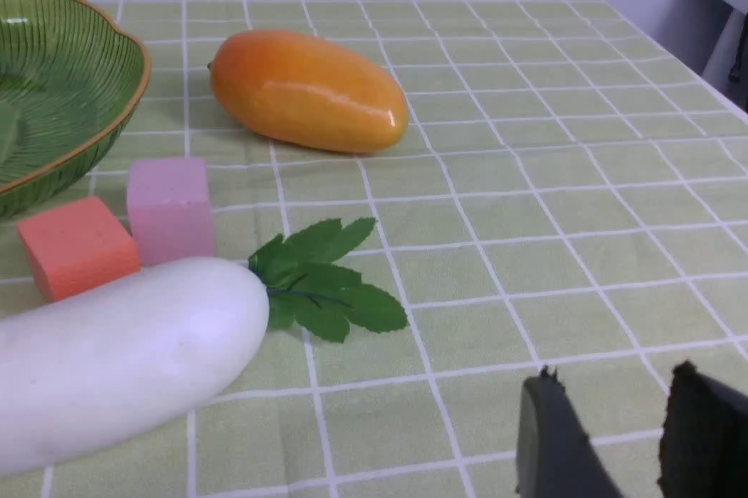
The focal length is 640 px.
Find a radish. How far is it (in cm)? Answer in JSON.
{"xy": [79, 366], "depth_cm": 20.0}
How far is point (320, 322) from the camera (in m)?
0.268
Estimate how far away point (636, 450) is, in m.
0.251
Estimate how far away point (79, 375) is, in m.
0.200
